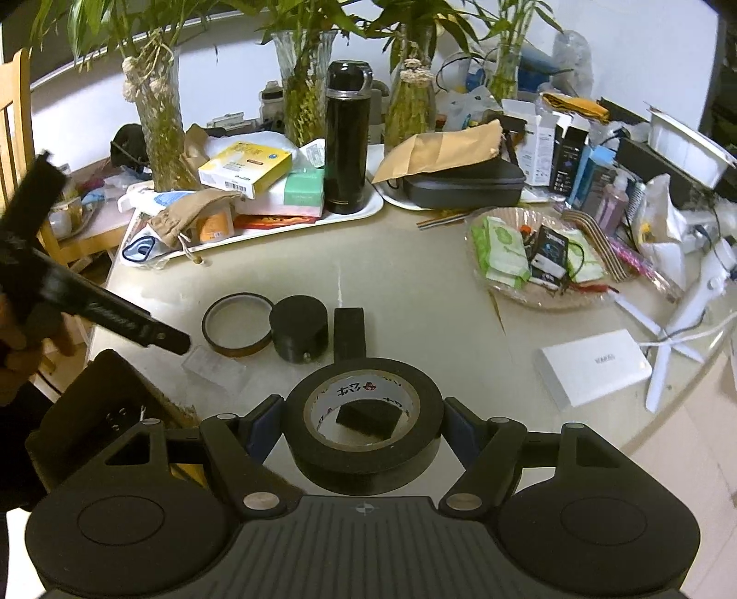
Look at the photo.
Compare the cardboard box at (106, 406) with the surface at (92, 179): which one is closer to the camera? the cardboard box at (106, 406)
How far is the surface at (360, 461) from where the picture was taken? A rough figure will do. 102 millimeters
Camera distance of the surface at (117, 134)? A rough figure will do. 620 millimeters
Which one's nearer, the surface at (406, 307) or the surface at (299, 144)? the surface at (406, 307)
